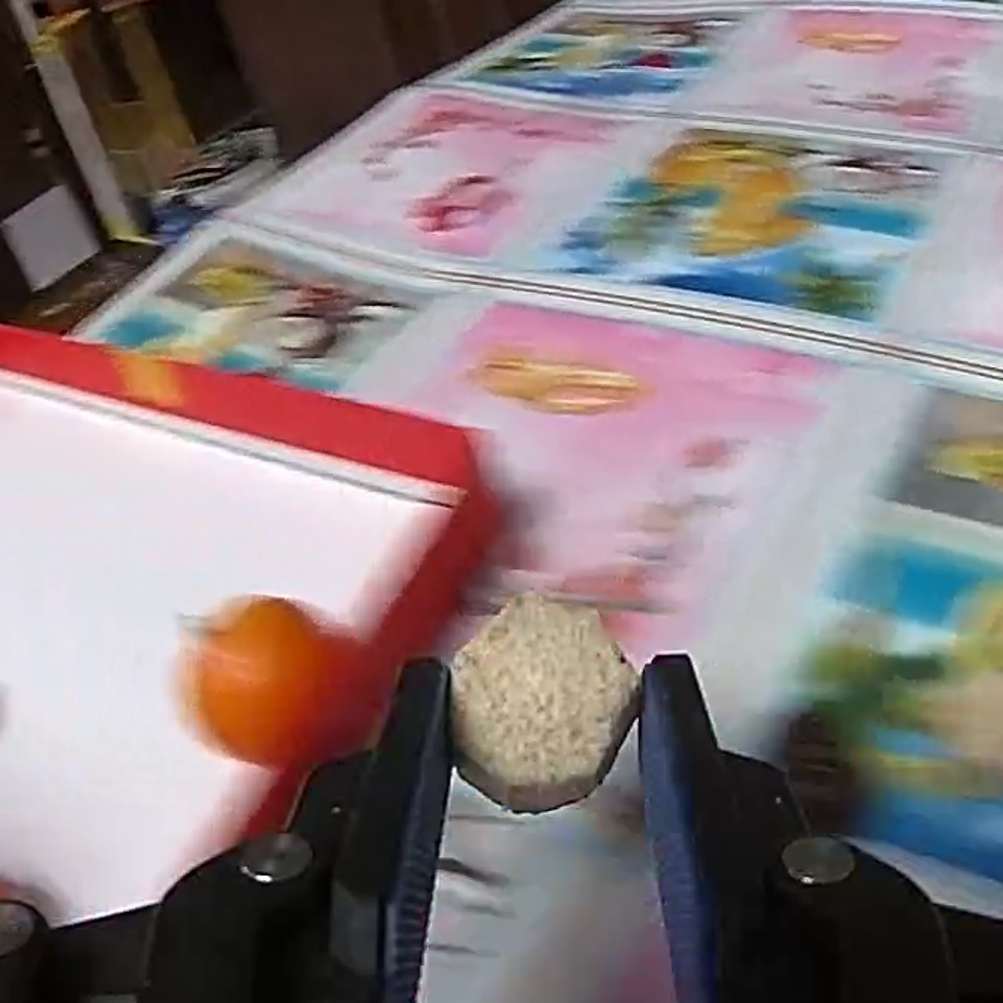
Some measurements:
How much is the width of the pale crumbly block @ x=544, y=694?
approx. 0.026m

